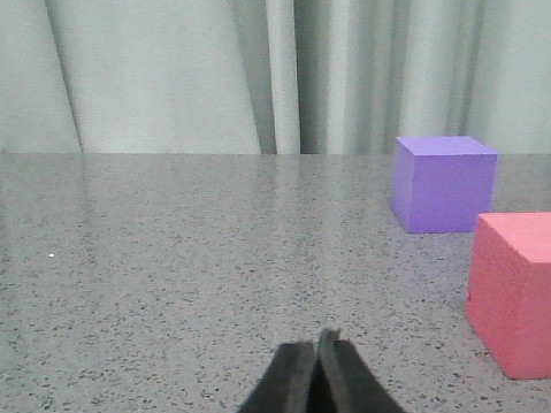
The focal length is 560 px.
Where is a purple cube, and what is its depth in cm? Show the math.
Location: (444, 175)
Endpoints: (392, 184), (492, 184)
Size in pixels = 492 - 392 = 100 px
Actual size ≈ 7.7 cm
Depth = focal length * actual size / size in pixels = 560 * 7.7 / 100 = 43.1 cm
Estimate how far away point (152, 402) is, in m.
0.240
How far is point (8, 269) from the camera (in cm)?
35.7
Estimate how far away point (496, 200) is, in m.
0.493
